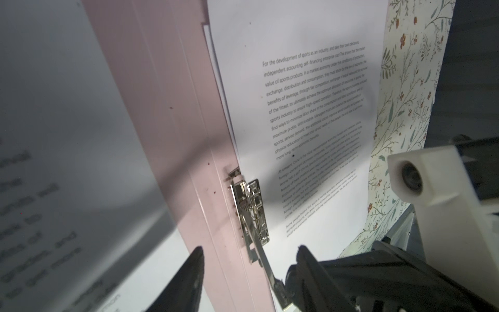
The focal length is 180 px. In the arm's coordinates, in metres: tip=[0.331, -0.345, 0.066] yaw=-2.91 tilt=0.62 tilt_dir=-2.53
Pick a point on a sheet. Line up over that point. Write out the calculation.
Sheet: pixel (299, 52)
Where the gripper would land: (213, 214)
Error right in the image ≈ 0.077 m
Error up in the image ≈ 0.113 m
Image right, in the arm's axes = (cos(yaw), sin(yaw)) = (cos(-2.91), sin(-2.91)) = (-0.973, -0.230)
Image up, in the arm's axes = (-sin(yaw), cos(yaw)) = (0.230, -0.973)
Move = error right · image right + error up · image up = 0.077 · (-0.973, -0.230) + 0.113 · (0.230, -0.973) = (-0.049, -0.128) m
Goal = tip + move = (0.331, -0.345) + (-0.049, -0.128) = (0.282, -0.473) m
Distance to move = √((-0.049)² + (-0.128)²) = 0.137 m
Lined up before the move (within 0.02 m)? 0.137 ≥ 0.02, so no
